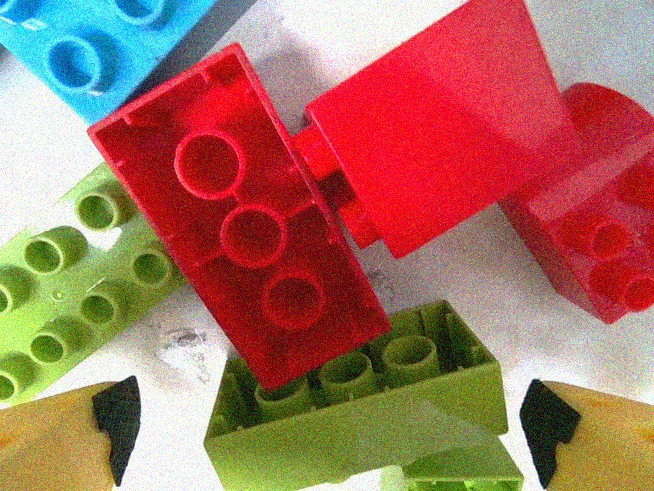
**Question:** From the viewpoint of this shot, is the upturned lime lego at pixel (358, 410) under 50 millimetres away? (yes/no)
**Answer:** No

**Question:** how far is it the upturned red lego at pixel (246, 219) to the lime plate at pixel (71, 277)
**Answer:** About 46 millimetres apart.

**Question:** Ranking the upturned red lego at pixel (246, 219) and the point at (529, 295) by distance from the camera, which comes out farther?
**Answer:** The point at (529, 295) is farther.

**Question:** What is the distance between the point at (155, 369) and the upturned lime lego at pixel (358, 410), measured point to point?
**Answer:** ~61 millimetres

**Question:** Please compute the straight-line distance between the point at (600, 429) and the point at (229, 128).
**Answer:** Around 88 millimetres.

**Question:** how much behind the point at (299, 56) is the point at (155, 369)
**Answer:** The point at (155, 369) is farther by 20 millimetres.

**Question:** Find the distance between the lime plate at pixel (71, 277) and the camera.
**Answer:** I'd estimate 94 millimetres.

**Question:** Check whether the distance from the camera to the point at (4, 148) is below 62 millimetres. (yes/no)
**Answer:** No

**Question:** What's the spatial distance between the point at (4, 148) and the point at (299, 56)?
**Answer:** 72 millimetres

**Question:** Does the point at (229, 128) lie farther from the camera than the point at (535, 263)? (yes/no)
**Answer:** No

